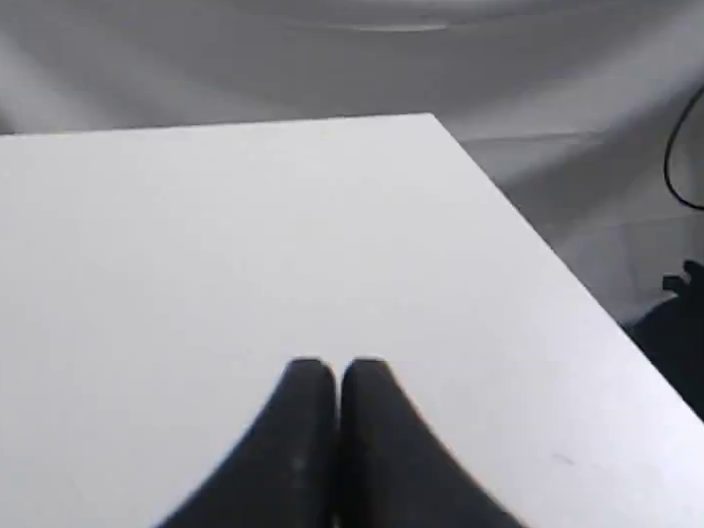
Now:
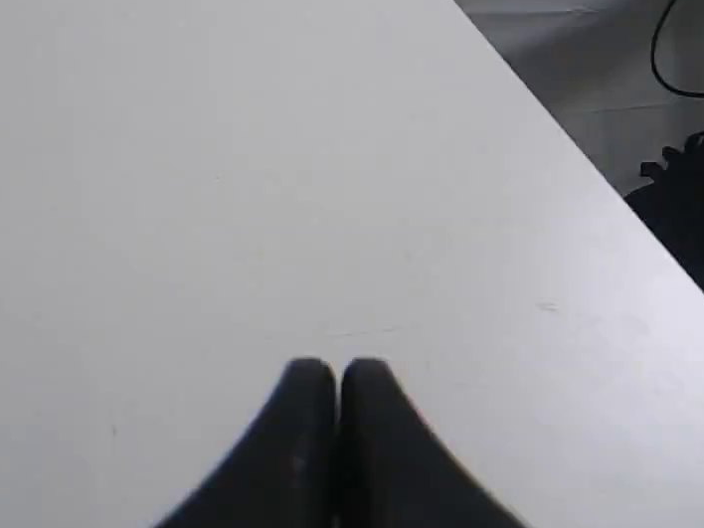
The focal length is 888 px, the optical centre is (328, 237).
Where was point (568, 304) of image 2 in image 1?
[579, 456]
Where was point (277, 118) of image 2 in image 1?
[296, 275]
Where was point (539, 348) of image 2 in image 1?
[551, 503]
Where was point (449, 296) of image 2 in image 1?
[463, 452]
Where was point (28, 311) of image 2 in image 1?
[62, 483]
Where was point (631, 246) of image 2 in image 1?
[639, 392]
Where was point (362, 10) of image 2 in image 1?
[374, 161]
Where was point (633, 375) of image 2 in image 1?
out of view
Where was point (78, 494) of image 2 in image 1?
out of view
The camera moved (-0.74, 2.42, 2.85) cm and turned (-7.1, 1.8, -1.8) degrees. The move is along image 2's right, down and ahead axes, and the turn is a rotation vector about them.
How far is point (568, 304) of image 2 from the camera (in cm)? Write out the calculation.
Same point in image 1: (579, 456)
Lens distortion: small
With the camera's turn undone = (579, 456) rotated by (7.1, -1.8, 1.8) degrees = (539, 348)
Shift in y = 348 - 304 = 44 px
Pixels from centre = 348 - 237 = 111 px
Depth = (focal length · move down - pixels from centre · move ahead) / shift = (888 · 2.42 - 111 · 2.85) / 44 = (2148.96 - 316.35) / 44 = 1832.61 / 44 = 41.7 cm
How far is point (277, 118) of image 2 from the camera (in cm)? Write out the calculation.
Same point in image 1: (296, 275)
Lens distortion: small
With the camera's turn undone = (296, 275) rotated by (7.1, -1.8, 1.8) degrees = (268, 163)
Shift in y = 163 - 118 = 45 px
Pixels from centre = 163 - 237 = -74 px
Depth = (focal length · move down - pixels from centre · move ahead) / shift = (888 · 2.42 - (-74) · 2.85) / 45 = (2148.96 - (-210.9)) / 45 = 2359.86 / 45 = 52.4 cm
